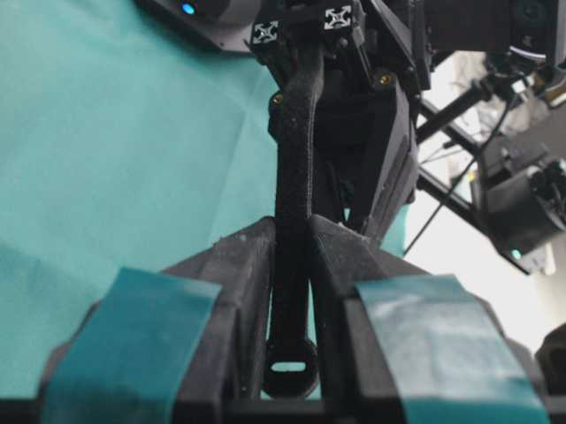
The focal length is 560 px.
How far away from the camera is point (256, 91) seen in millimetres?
662

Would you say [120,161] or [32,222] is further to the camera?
[120,161]

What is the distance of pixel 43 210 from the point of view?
400 mm

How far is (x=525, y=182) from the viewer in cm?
89.6

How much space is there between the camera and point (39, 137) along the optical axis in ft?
1.417

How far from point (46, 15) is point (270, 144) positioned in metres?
0.254

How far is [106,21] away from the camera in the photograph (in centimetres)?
54.7

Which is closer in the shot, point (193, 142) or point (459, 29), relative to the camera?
point (459, 29)

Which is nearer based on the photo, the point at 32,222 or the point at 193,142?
the point at 32,222

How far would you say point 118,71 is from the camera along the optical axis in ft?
1.732

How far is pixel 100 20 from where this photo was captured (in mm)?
542

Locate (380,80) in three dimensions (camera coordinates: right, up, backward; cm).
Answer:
(4.4, 5.2, -23.1)

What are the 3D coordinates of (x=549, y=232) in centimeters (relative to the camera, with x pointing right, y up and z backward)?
(42.9, -3.8, -87.0)

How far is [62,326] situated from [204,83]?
32.6 cm

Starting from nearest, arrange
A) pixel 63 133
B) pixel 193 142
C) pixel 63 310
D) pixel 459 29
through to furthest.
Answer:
1. pixel 459 29
2. pixel 63 310
3. pixel 63 133
4. pixel 193 142

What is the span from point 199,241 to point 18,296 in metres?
0.160

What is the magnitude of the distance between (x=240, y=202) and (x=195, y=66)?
17.2 centimetres

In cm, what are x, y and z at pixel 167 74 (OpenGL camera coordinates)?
(-10.8, 13.6, -57.2)

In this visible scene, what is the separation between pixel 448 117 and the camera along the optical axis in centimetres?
94.2

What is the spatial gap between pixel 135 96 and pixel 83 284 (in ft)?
0.684

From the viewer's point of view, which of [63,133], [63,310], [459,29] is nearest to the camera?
[459,29]

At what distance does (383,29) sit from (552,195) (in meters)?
0.744

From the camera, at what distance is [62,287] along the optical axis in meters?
0.378
